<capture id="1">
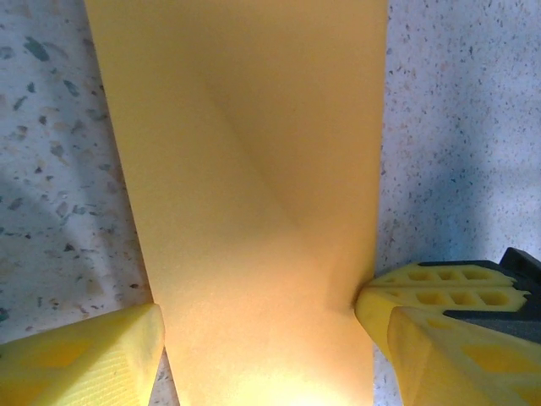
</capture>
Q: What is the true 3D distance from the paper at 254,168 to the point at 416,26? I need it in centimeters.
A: Approximately 10.1 centimeters.
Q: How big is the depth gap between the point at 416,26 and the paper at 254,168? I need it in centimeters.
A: 3.4 centimeters farther.
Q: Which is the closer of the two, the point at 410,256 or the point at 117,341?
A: The point at 117,341 is nearer.
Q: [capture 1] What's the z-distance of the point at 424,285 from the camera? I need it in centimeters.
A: Somewhere near 14.4 centimeters.
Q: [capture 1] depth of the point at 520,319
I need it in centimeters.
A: I'd estimate 11.6 centimeters.
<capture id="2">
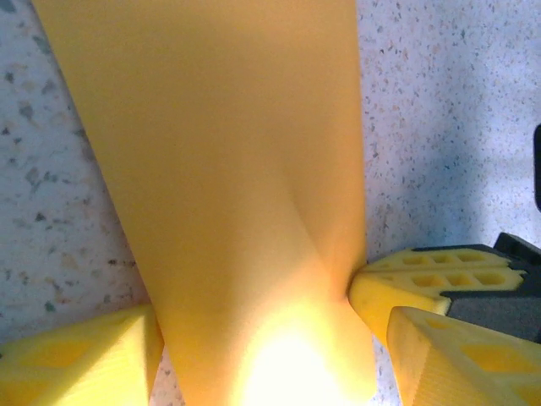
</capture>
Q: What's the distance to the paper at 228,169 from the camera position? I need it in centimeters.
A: Roughly 10.0 centimeters from the viewpoint.
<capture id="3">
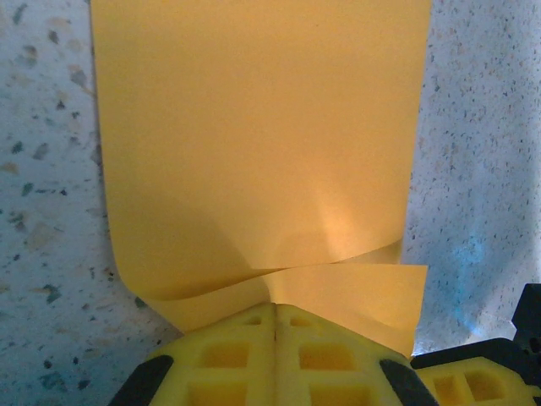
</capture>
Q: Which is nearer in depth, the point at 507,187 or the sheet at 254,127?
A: The nearer one is the sheet at 254,127.
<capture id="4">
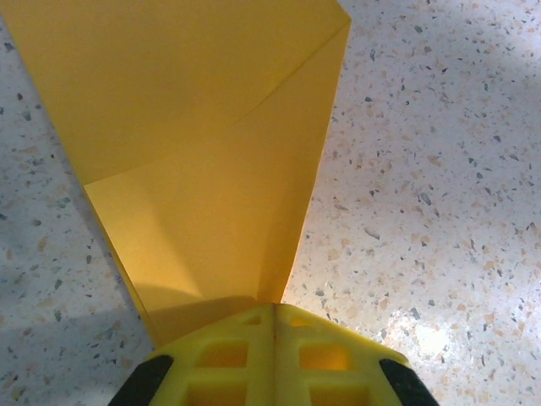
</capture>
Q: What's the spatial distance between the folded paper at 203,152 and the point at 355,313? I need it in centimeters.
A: About 7.2 centimeters.
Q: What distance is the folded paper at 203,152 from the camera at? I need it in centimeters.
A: Roughly 10.9 centimeters.
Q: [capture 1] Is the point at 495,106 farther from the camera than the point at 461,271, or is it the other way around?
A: I think the point at 495,106.
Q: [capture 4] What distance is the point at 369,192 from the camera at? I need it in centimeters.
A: It's roughly 11.8 centimeters from the lens.
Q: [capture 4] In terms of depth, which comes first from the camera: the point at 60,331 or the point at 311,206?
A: The closer one is the point at 60,331.
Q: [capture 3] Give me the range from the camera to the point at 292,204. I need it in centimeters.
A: It's roughly 9.2 centimeters from the lens.
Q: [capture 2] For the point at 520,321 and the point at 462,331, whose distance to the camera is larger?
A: The more distant is the point at 520,321.
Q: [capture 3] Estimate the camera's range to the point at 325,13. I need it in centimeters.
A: The camera is 8.9 centimeters from the point at 325,13.
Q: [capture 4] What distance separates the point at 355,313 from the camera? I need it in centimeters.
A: 10.6 centimeters.
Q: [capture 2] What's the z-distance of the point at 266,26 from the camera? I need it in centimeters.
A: Depth: 9.9 centimeters.
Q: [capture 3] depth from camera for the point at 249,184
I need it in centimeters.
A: Approximately 8.3 centimeters.
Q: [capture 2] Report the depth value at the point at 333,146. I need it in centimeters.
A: Somewhere near 12.4 centimeters.
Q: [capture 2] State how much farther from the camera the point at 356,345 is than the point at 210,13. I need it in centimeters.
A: The point at 356,345 is 7.1 centimeters farther back.
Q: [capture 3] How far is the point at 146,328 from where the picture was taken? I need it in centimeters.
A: I'd say 7.4 centimeters.
